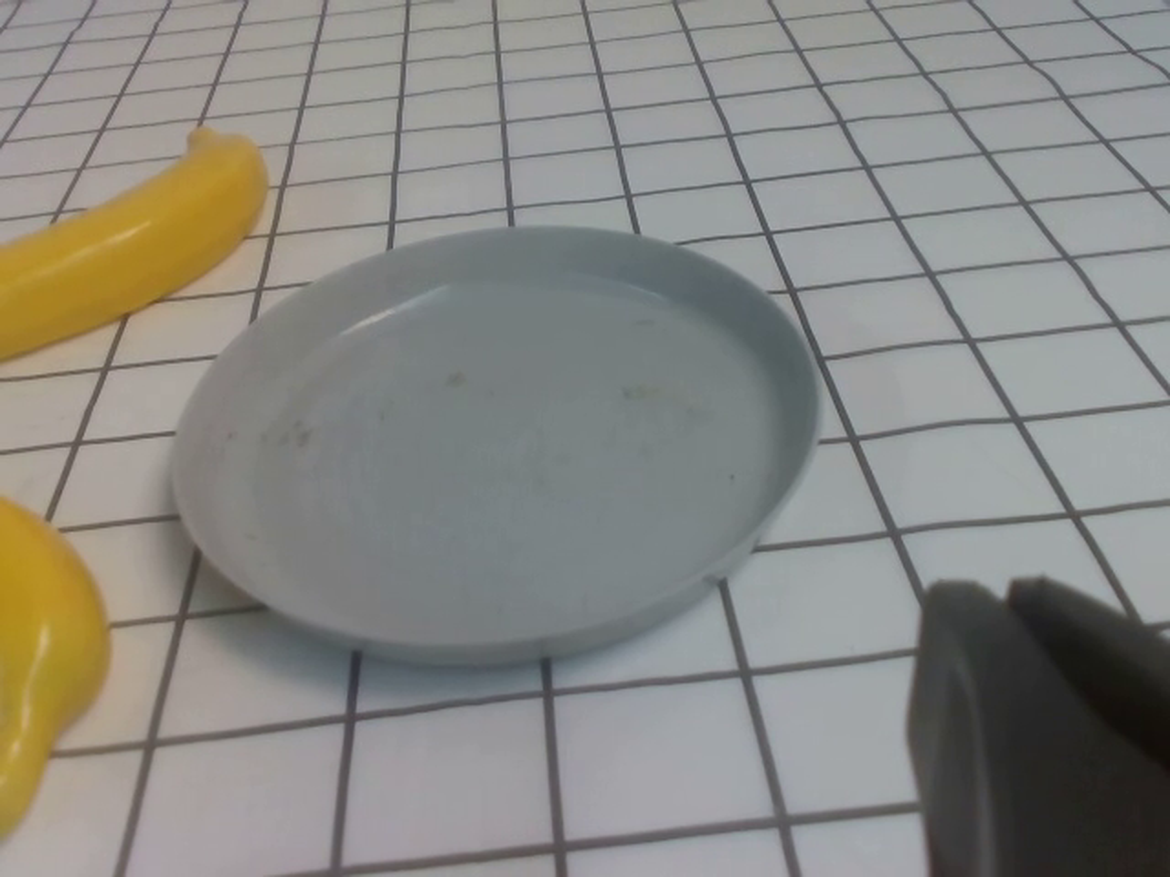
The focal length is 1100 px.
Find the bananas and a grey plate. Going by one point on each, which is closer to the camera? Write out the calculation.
Bananas: at (37, 658), depth ≈ 25.6 cm
Grey plate: at (496, 428), depth ≈ 33.6 cm
Compare the depths: 25.6 < 33.6
Closer: bananas
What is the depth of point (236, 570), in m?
0.287
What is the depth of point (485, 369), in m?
0.358
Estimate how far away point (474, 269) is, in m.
0.390
